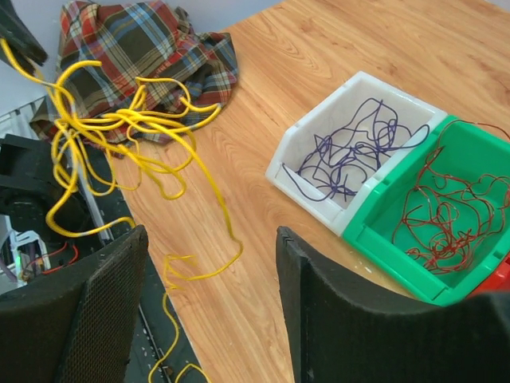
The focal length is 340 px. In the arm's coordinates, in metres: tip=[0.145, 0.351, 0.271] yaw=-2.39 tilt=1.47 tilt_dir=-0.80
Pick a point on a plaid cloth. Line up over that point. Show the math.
Plaid cloth: at (147, 48)
Spot straight below the gripper: (256, 346)
Offset right in the picture: about -0.132 m
Offset up in the picture: about 0.378 m
Picture right, in the arm's axes = (cos(yaw), sin(yaw)) = (cos(-2.39), sin(-2.39)) = (-0.731, -0.683)
Picture up, in the arm's axes = (-sin(yaw), cos(yaw)) = (0.683, -0.731)
Move = offset right * picture right + offset up * picture up = -0.132 * (-0.731, -0.683) + 0.378 * (0.683, -0.731) = (0.355, -0.186) m
New position = tip + move = (0.145, 0.351) + (0.355, -0.186) = (0.500, 0.165) m
Length of the move = sqrt(0.355^2 + (-0.186)^2) = 0.401 m
Lined up before moving (within 0.02 m)? 0.401 >= 0.02, so no
